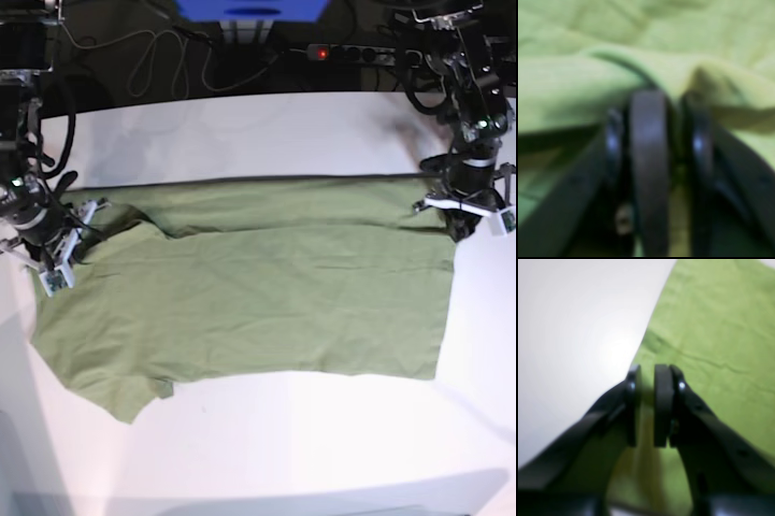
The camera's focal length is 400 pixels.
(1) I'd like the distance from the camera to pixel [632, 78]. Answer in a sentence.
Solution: The distance between the camera and pixel [632, 78] comes out to 4.7 inches.
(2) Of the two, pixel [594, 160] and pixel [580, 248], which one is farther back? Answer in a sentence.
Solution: Of pixel [594, 160] and pixel [580, 248], the camera is farther from pixel [594, 160].
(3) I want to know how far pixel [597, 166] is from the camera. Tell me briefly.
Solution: The range from the camera to pixel [597, 166] is 3.6 inches.
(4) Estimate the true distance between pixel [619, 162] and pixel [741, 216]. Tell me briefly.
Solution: Pixel [619, 162] and pixel [741, 216] are 1.2 inches apart.
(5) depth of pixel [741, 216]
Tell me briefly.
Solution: Measured from the camera, pixel [741, 216] is 3.0 inches away.
